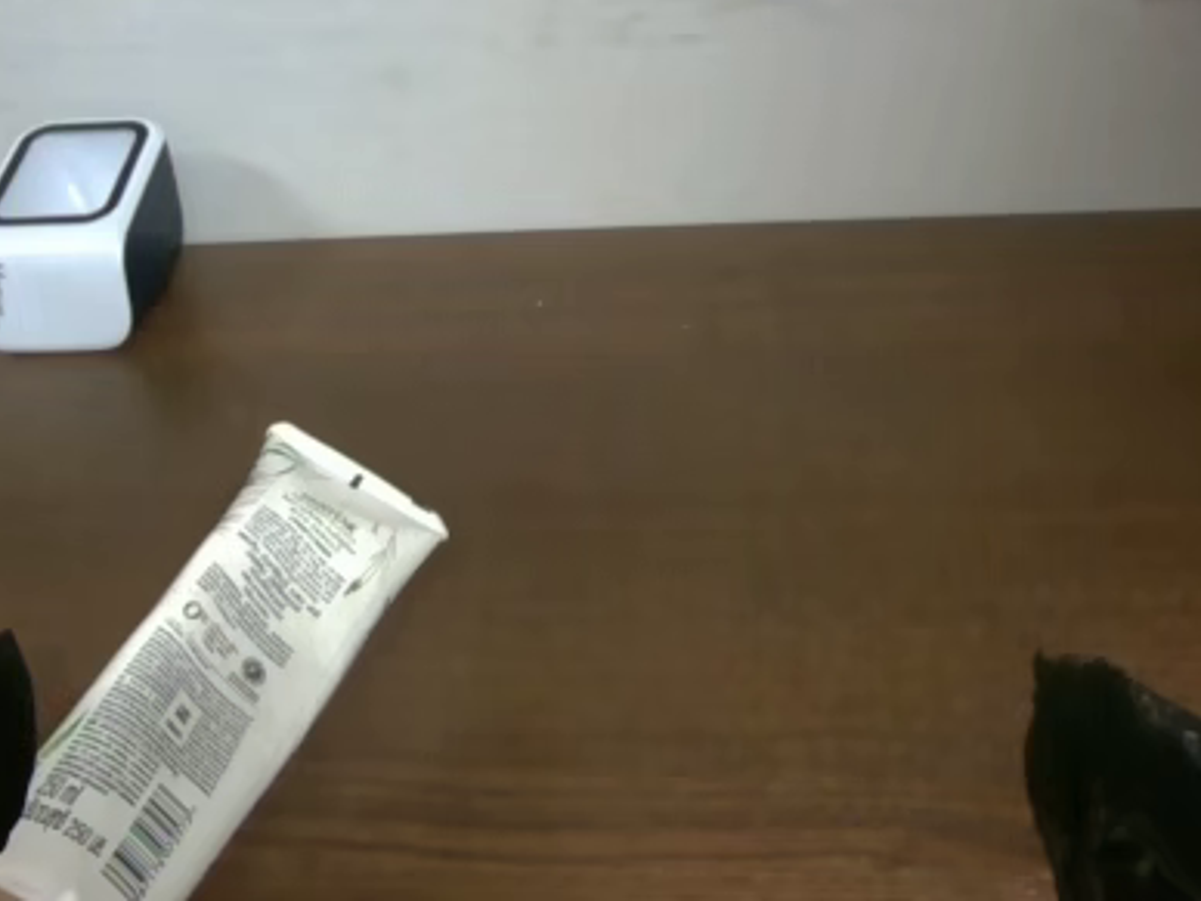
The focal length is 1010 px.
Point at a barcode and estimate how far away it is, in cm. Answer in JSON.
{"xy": [153, 837], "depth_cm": 23.9}
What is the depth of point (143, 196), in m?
0.539
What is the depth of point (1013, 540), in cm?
36.1
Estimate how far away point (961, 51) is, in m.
0.575
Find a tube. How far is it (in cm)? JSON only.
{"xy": [165, 750], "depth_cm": 25.4}
